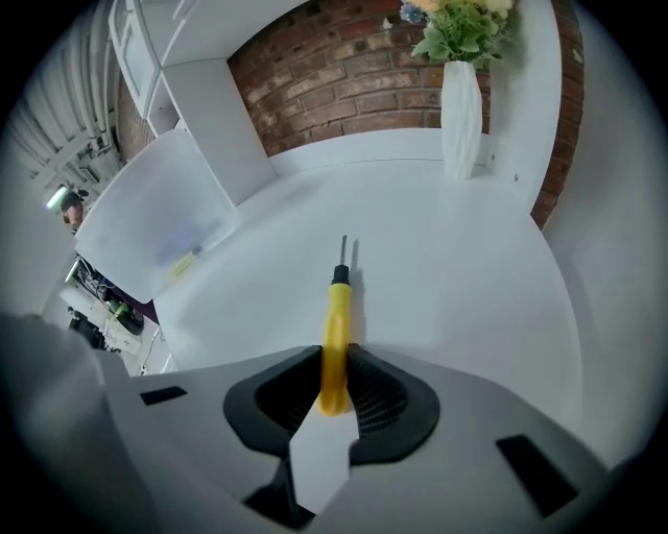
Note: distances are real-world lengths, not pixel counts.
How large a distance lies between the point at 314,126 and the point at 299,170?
0.535 feet

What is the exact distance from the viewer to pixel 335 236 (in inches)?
8.05

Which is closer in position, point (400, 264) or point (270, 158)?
point (400, 264)

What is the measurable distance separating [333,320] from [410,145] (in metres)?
0.442

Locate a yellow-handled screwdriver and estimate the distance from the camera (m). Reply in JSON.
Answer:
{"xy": [337, 312], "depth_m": 0.121}

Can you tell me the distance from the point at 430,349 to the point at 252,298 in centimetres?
18.4

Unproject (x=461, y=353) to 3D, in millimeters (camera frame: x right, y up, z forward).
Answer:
(92, -61, 89)

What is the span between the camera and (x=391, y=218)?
201 millimetres

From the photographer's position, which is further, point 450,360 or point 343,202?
point 343,202

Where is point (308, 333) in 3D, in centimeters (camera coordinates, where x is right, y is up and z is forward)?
(-2.3, -5.6, 13.1)

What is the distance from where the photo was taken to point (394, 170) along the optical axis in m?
0.307

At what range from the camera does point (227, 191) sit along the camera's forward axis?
0.402 meters

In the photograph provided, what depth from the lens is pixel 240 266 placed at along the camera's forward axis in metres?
0.218

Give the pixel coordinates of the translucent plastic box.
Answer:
(157, 225)

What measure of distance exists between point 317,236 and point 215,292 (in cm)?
17.0

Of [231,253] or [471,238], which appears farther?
[231,253]

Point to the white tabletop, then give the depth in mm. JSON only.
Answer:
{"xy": [459, 281], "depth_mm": 123}

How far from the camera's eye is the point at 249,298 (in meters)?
0.173

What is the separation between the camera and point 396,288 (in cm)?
13.7

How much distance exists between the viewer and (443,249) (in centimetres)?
14.9
